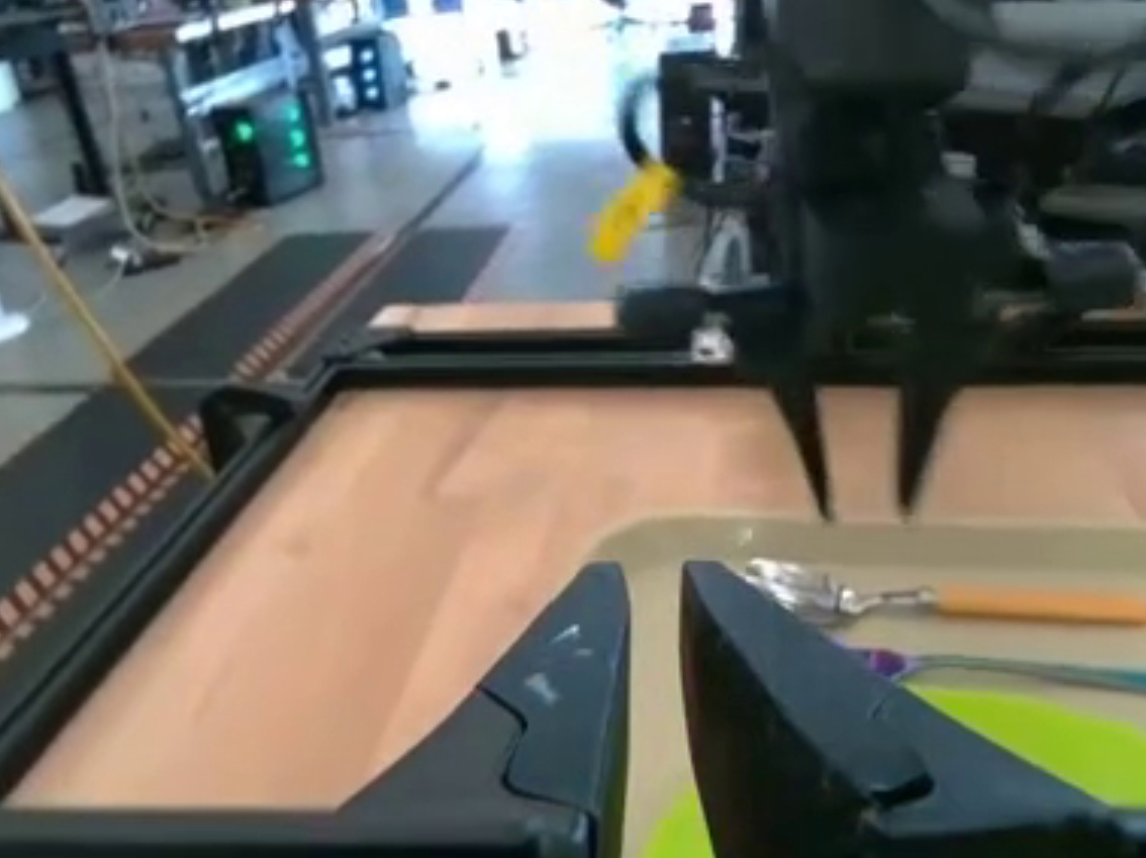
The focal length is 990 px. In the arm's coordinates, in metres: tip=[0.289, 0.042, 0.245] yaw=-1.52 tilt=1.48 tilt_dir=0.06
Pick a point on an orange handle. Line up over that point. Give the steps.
Orange handle: pixel (1074, 607)
Spot straight below the gripper: below the image
Gap right in the image: about 0.221 m
Gap up in the image: about 0.312 m
Image right, in the arm's axes = (cos(yaw), sin(yaw)) = (cos(-1.52), sin(-1.52)) = (0.051, -0.999)
Image up, in the arm's axes = (-sin(yaw), cos(yaw)) = (0.999, 0.051)
Move = gap right * image right + gap up * image up = 0.221 * (0.051, -0.999) + 0.312 * (0.999, 0.051) = (0.323, -0.205) m
New position = tip + move = (0.289, 0.042) + (0.323, -0.205) = (0.612, -0.163) m
Distance to move = sqrt(0.323^2 + (-0.205)^2) = 0.383 m
Lined up to begin with (within 0.02 m)? 0.383 >= 0.02, so no
